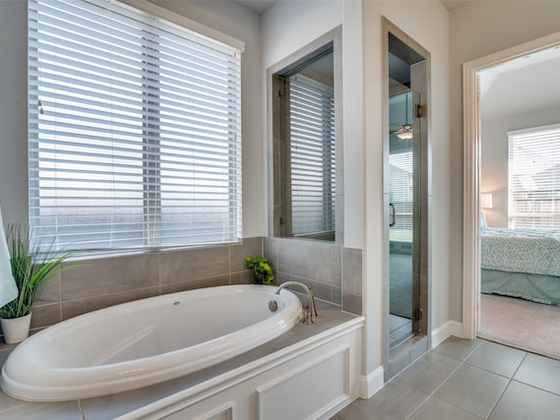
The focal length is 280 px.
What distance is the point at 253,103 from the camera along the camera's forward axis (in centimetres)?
247

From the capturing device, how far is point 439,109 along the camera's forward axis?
7.89ft

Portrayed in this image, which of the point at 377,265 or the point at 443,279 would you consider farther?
the point at 443,279

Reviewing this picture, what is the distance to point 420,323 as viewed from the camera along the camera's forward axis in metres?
2.28

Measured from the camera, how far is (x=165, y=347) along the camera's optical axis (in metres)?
1.76

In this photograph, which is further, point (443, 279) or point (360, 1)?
point (443, 279)

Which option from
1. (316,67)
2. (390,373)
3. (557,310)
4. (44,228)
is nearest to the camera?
(44,228)

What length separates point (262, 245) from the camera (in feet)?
8.24

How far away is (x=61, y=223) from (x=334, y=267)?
1.72m

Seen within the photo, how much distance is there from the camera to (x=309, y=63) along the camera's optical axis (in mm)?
2243

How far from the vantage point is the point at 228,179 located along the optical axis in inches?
93.0

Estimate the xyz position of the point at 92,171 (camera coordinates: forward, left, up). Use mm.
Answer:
(1722, 1174, 239)

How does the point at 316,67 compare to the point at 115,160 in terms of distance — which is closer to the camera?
the point at 115,160

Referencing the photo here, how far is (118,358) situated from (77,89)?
5.25 feet

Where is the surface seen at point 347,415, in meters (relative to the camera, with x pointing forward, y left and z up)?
(1.55, -0.37, -1.13)

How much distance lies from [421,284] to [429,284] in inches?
2.2

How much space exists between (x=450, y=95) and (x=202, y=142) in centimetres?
221

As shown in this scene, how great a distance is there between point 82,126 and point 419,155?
240 cm

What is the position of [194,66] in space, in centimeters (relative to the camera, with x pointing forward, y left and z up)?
(214, 66, 110)

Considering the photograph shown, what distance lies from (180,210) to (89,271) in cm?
70

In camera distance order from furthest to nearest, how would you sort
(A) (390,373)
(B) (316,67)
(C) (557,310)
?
1. (C) (557,310)
2. (B) (316,67)
3. (A) (390,373)

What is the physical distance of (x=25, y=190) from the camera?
1513mm

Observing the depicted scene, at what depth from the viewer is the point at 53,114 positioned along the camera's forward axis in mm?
1596
